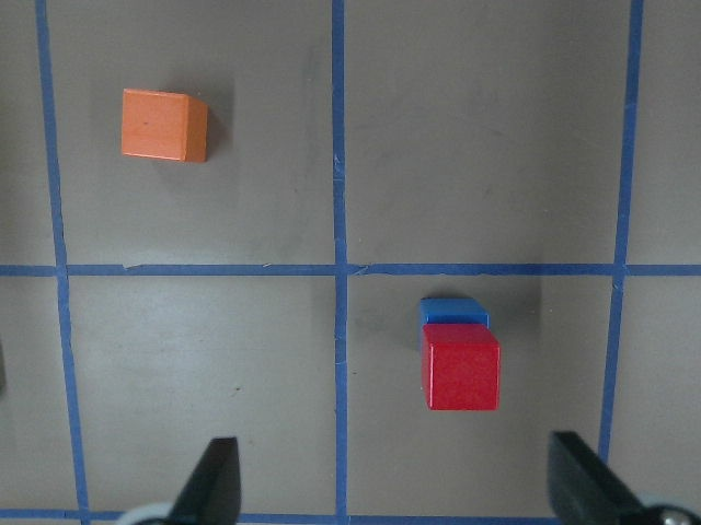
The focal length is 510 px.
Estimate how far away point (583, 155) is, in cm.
42.0
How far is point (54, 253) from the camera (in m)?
0.444
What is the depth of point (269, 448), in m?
0.468
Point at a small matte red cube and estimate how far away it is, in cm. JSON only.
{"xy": [458, 352], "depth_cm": 35.1}
